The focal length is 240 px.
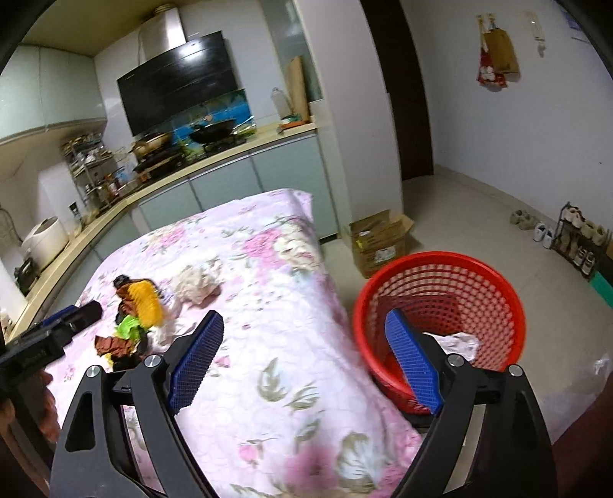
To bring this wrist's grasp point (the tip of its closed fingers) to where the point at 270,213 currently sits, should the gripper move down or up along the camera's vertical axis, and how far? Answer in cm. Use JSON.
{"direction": "up", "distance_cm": 11.6}

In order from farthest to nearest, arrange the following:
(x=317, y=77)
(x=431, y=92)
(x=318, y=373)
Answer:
(x=431, y=92) > (x=317, y=77) > (x=318, y=373)

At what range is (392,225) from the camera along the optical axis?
3.582ft

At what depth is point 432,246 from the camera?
126.0 centimetres

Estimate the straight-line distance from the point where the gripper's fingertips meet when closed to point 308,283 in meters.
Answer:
0.16

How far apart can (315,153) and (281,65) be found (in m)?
0.85

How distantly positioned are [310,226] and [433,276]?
268 mm

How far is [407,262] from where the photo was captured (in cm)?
29.4

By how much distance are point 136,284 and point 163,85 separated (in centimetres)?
162.8

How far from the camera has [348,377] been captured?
18.2 cm

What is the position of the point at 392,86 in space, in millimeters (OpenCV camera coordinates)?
(778, -1476, 1611)

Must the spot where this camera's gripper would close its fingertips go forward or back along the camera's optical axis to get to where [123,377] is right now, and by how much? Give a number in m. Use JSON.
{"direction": "back", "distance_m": 0.070}

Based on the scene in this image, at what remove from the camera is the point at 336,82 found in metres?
0.82

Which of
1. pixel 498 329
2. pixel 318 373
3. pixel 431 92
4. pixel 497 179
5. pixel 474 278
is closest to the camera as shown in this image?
pixel 318 373

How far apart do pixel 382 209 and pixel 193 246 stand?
1.02m

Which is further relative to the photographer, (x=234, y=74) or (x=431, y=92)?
(x=431, y=92)

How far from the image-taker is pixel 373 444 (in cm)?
13.0

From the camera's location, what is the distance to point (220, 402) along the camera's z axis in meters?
0.18

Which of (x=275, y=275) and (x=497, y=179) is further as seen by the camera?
(x=497, y=179)

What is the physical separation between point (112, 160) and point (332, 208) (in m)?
1.73

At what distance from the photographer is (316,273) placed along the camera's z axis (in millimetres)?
313

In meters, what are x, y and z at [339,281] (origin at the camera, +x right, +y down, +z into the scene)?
(0.185, 0.160, 1.249)

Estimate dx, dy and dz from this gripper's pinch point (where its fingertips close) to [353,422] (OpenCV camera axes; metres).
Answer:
(0.037, 0.097, 0.017)

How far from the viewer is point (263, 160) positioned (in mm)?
1186

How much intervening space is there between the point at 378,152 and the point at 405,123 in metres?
1.22

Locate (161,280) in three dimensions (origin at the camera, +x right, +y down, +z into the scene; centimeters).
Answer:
(-27.2, 5.5, 38.6)

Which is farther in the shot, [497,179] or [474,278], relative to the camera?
[497,179]
